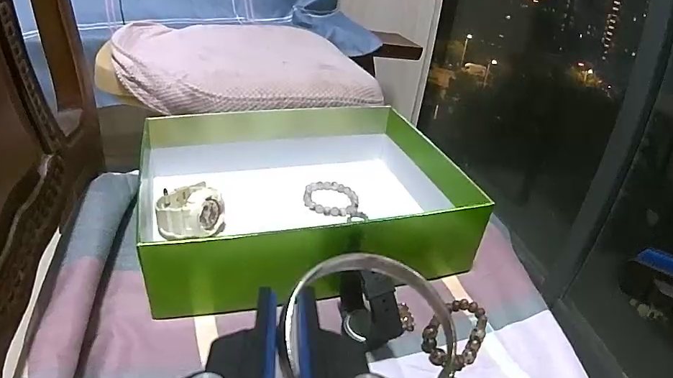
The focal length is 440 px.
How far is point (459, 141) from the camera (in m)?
1.266
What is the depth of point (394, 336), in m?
0.276
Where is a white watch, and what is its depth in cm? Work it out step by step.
Position in the image: (190, 213)
Edge pixels: (156, 215), (224, 207)
Size in the image = √((224 − 156)² + (215 − 207)²) = 68 px
True size ≈ 6.1 cm
Distance = focal length × true size ÷ size in the image = 440 × 6.1 ÷ 68 = 39.5 cm
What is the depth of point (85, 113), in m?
0.381
